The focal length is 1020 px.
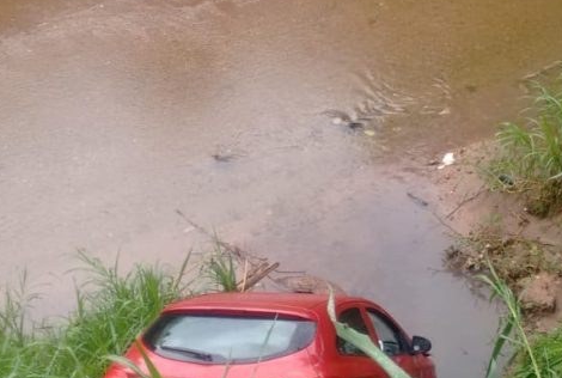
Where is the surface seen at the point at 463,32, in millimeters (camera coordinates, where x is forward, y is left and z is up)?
(10876, -1963, 1680)

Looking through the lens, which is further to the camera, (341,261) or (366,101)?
(366,101)

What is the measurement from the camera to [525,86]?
9944 millimetres

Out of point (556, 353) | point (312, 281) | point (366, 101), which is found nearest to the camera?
point (556, 353)

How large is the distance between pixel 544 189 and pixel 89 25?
212 inches

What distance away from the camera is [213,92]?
10.1 meters

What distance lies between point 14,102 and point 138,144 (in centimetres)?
146

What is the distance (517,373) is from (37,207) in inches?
167

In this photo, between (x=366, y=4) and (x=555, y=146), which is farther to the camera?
(x=366, y=4)

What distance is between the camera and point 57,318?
763cm

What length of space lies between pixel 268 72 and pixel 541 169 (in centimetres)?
316

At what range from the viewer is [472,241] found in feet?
27.1

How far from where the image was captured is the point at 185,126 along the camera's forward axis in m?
9.65

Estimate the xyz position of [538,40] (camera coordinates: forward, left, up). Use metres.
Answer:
(10.65, -2.73, 1.58)

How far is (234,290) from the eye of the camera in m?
7.72

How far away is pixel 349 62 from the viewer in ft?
34.3

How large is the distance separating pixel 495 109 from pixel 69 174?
4.03 meters

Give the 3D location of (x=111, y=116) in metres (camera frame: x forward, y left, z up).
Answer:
(9.78, 1.61, 0.69)

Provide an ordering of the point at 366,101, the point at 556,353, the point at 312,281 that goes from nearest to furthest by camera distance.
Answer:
the point at 556,353 < the point at 312,281 < the point at 366,101

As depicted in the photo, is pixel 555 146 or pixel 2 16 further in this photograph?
pixel 2 16

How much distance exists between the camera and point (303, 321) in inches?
222

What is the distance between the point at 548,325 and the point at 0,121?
5403 mm

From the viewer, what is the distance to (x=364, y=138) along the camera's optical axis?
9519 millimetres
